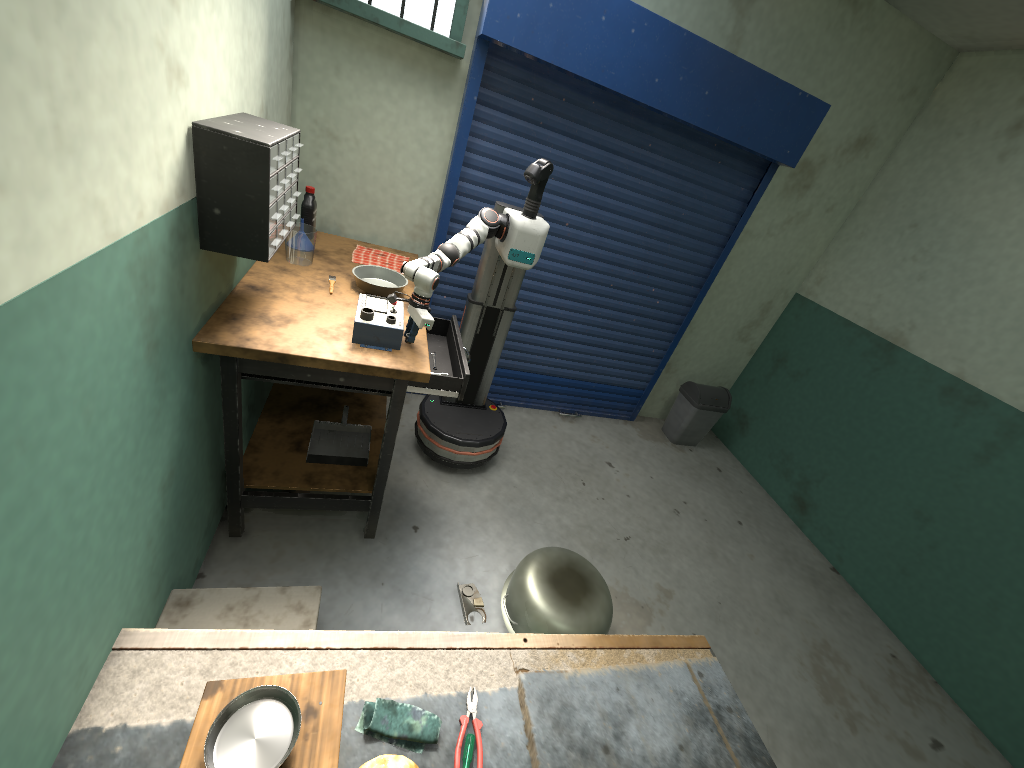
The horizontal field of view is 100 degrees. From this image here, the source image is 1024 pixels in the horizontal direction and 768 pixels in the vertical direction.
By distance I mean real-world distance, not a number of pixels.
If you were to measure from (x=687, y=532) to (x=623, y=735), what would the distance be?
153.3cm

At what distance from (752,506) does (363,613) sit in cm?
255.2

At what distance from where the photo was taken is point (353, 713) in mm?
996

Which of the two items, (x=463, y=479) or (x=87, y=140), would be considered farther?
(x=463, y=479)

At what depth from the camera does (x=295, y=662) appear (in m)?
1.046

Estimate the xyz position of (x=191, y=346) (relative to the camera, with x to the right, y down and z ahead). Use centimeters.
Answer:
(-87.7, -10.3, 116.7)

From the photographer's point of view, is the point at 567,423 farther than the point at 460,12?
Yes

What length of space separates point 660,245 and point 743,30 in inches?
41.50

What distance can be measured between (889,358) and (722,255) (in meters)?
1.118

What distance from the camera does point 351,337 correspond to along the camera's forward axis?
4.622ft

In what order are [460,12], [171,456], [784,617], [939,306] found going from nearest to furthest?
[171,456], [460,12], [784,617], [939,306]

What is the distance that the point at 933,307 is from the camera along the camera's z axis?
2334mm

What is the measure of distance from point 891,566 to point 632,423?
5.475ft

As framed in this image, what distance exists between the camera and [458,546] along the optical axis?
76.05 inches

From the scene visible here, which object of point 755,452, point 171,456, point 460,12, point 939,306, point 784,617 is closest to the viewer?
point 171,456

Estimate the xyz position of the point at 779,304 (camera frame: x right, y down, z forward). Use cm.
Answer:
(196.2, -58.3, 312.9)

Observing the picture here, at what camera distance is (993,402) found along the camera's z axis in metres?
2.064

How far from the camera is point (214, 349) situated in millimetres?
1178

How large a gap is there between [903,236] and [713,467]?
1.816 metres

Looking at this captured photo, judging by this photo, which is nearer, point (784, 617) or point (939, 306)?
point (784, 617)

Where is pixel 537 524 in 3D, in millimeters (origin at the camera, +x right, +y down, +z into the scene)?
(131, 719, 2183)

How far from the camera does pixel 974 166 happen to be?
225.1 cm

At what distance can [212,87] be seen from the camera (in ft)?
3.514
